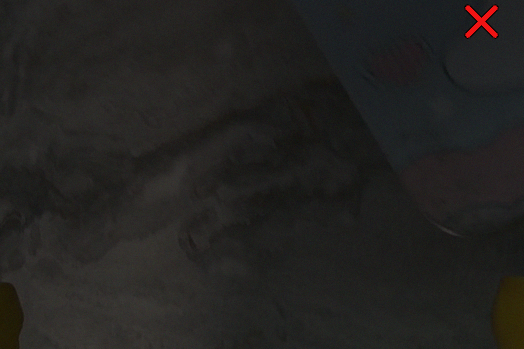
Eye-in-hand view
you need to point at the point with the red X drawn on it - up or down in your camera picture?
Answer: up
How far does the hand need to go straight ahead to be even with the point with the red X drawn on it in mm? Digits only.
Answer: 51
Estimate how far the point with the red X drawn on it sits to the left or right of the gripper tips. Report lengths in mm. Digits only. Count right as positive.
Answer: +59
